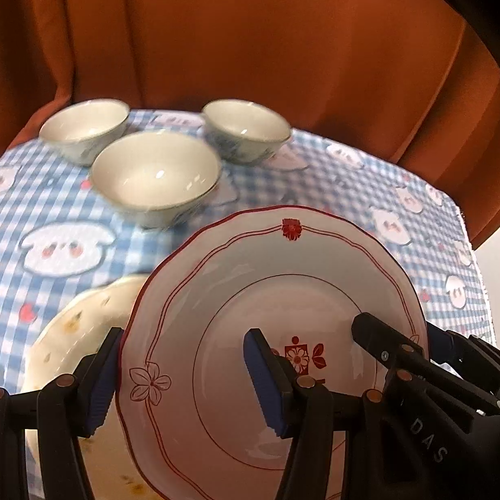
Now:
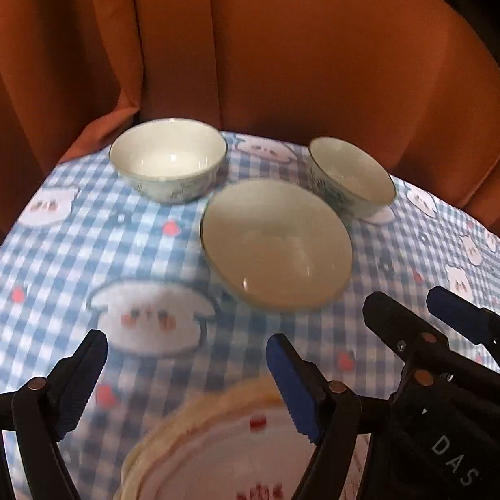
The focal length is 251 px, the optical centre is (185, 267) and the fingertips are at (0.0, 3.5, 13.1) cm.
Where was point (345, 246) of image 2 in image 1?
[214, 169]
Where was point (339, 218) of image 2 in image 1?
[215, 154]
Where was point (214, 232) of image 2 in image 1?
[104, 170]
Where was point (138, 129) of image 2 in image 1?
[64, 111]
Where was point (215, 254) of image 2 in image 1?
[102, 184]
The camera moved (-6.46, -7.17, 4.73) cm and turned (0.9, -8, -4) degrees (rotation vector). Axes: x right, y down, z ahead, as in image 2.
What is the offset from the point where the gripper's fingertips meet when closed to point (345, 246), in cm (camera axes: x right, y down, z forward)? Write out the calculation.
Match in image 1: (214, 169)
Lens distortion: too large to triangulate
Estimated depth ≈ 17.5 cm
Right of the camera ≈ 13.2 cm
Down from the camera ≈ -1.7 cm
Offset = (right, down, depth) - fingertips = (13.2, -1.7, 17.5) - (0.0, 3.5, 13.1) = (13.2, -5.2, 4.4) cm
Would closing now pinch that exact spot? no
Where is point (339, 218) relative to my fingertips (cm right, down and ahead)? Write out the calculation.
Match in image 1: (215, 154)
Lens distortion: too large to triangulate
Estimated depth ≈ 18.5 cm
Right of the camera ≈ 13.4 cm
Down from the camera ≈ -4.3 cm
Offset = (right, down, depth) - fingertips = (13.4, -4.3, 18.5) - (0.0, 3.5, 13.1) = (13.4, -7.8, 5.4) cm
Would closing now pinch that exact spot? no
